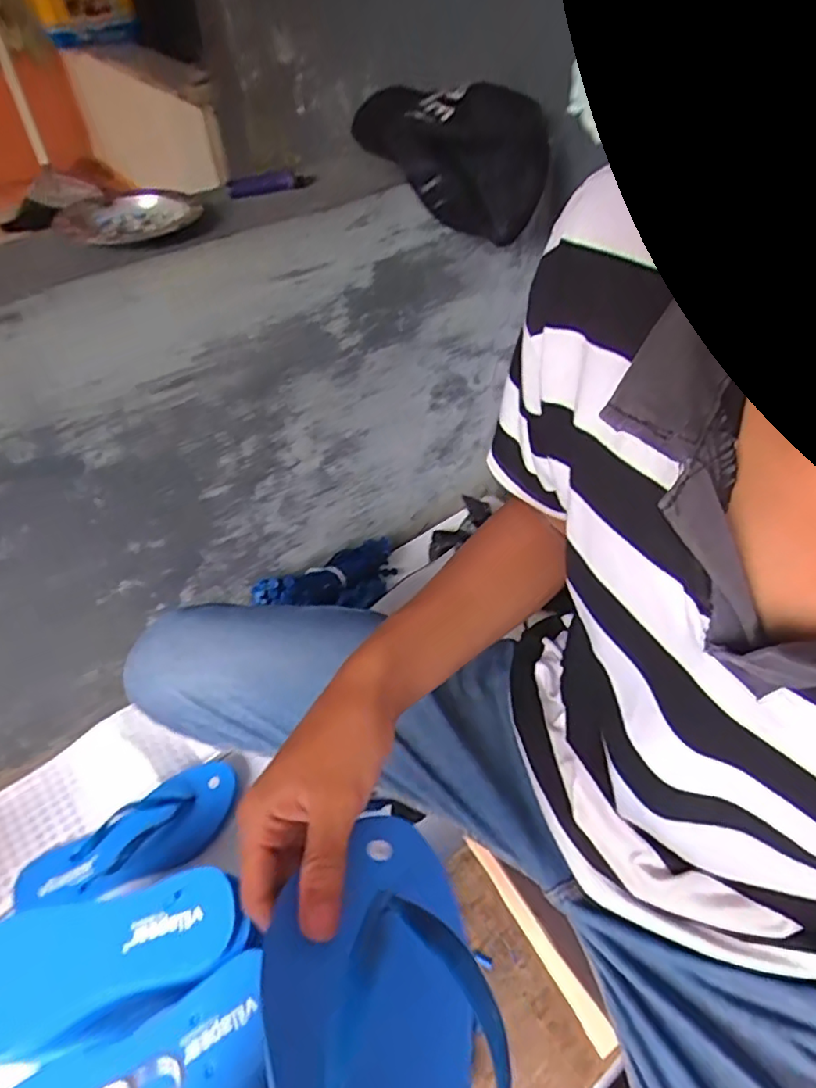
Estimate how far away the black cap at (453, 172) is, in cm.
66.3
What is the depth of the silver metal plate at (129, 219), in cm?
53.5
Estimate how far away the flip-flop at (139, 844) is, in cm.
67.2
